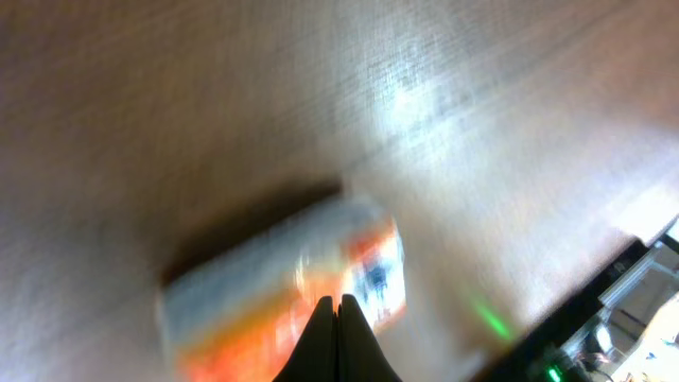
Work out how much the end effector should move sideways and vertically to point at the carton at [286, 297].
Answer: left: 1.4 cm, up: 0.1 cm
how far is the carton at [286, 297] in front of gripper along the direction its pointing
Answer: 0.5 cm
